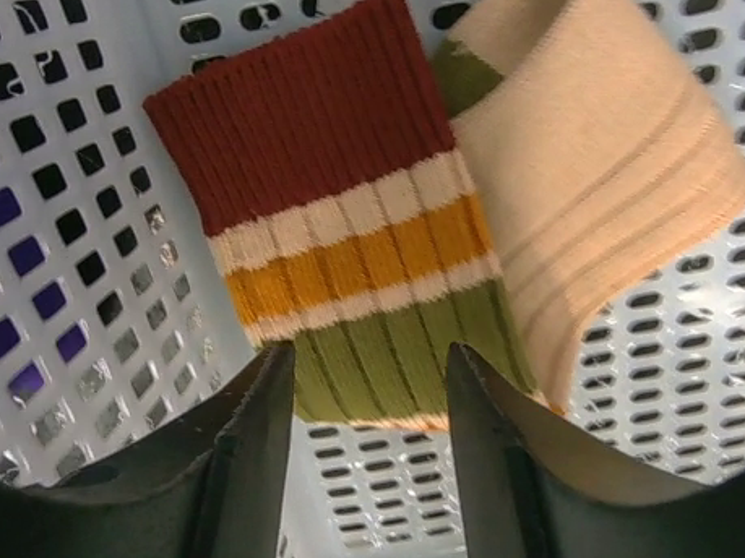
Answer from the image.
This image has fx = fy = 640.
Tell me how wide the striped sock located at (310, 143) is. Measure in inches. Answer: Close to 2.8 inches.
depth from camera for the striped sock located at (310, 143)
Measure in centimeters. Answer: 15.6 centimeters from the camera.
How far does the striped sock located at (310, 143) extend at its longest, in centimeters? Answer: Somewhere around 10.8 centimeters.
